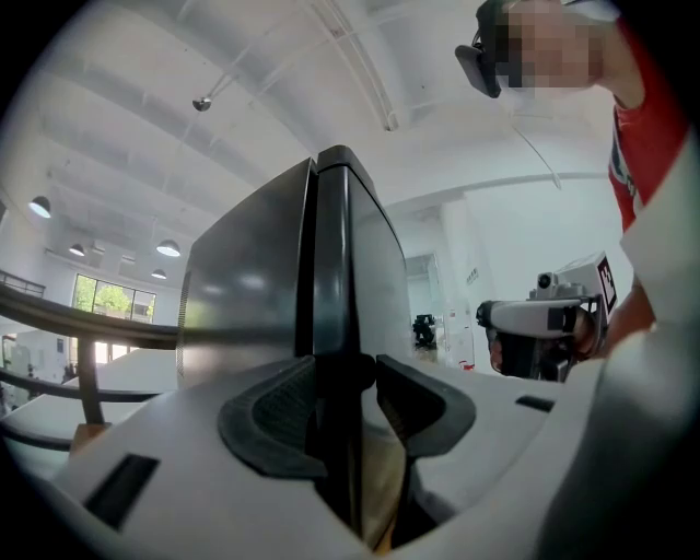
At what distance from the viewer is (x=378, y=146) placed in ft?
6.037

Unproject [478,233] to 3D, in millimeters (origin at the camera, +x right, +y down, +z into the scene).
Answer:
(1125, -387, 1200)

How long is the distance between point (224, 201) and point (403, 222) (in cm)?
432.3

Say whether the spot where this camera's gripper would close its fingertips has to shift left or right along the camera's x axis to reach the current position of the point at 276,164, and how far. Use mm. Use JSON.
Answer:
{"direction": "left", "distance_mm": 1375}

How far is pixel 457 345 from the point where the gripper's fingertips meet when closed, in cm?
262.5

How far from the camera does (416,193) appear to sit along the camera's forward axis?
1.461 metres

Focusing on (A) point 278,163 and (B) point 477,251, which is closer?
(B) point 477,251

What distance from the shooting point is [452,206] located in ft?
7.041

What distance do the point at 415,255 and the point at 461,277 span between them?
1.287m

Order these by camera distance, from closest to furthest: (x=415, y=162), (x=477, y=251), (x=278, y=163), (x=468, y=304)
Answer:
(x=477, y=251), (x=415, y=162), (x=468, y=304), (x=278, y=163)

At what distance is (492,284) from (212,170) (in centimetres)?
451.7

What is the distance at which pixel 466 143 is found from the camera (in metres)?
1.284

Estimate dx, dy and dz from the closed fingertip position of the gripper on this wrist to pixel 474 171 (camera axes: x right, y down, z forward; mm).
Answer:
(1203, -1091, 1101)

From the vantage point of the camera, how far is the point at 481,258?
4.094 ft

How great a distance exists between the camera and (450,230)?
2.643m

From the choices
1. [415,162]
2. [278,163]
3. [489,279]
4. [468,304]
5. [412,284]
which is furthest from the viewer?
[412,284]

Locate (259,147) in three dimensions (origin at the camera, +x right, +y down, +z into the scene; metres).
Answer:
(-1.526, -2.244, 2.189)

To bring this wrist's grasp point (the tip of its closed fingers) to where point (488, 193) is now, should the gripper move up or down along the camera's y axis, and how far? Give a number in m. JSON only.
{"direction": "up", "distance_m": 0.850}

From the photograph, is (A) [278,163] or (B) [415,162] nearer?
(B) [415,162]

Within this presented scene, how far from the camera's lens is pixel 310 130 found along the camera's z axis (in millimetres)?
1997

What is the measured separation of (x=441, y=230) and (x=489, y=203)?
87.15 inches

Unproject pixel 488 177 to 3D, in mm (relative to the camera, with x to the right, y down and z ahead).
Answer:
(1305, -942, 1135)

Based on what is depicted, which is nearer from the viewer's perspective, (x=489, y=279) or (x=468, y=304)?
(x=489, y=279)

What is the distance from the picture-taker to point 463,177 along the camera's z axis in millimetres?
1256

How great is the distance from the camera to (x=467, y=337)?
186.5 centimetres

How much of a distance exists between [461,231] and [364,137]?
1.920 m

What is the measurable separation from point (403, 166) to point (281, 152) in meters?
2.155
